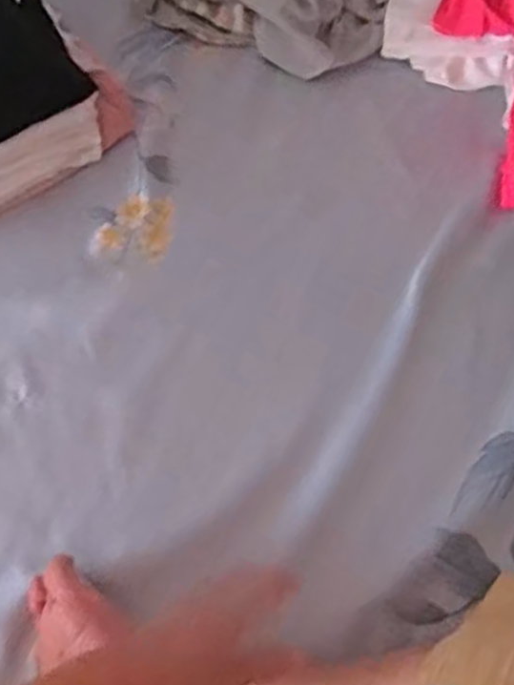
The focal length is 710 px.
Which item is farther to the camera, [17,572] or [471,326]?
[471,326]

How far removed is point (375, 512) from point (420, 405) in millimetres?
109

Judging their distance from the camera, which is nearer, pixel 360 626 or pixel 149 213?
pixel 360 626

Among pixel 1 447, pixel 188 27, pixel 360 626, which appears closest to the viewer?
pixel 360 626

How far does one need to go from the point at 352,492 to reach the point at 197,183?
364 mm

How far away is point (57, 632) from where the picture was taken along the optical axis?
561mm

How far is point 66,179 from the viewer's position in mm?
764

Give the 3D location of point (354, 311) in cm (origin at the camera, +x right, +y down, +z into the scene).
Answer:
(9.6, -3.1, 70.3)

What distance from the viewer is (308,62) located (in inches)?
31.49

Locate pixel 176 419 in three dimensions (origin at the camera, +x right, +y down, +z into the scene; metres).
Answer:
(-0.076, 0.073, 0.680)

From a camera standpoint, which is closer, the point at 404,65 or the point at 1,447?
the point at 1,447

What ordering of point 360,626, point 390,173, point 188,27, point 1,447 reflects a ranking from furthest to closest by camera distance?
point 188,27
point 390,173
point 1,447
point 360,626

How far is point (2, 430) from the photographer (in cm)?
67.8

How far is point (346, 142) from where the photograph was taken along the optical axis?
77.4 cm

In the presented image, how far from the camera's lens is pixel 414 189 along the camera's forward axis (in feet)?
2.448

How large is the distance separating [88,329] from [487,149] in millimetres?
464

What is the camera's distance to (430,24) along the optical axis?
2.642 ft

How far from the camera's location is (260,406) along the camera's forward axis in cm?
68.1

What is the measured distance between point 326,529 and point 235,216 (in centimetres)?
33.2

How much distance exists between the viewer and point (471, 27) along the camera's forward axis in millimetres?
783

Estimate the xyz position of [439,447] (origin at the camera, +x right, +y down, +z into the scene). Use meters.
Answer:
(0.167, 0.097, 0.652)

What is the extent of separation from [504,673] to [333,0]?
700mm

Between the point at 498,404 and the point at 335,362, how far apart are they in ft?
0.517
